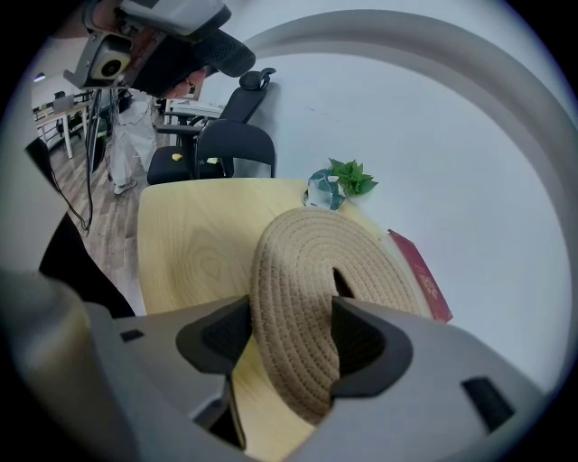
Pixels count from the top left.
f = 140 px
camera to the surface at (327, 333) distance pls
Answer: About 8.5 cm
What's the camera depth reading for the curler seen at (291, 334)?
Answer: No curler in view, so I can't say.
Give a pixel on a woven lid, and its distance along the optical axis in centimetres.
Answer: (307, 299), 9.9 cm
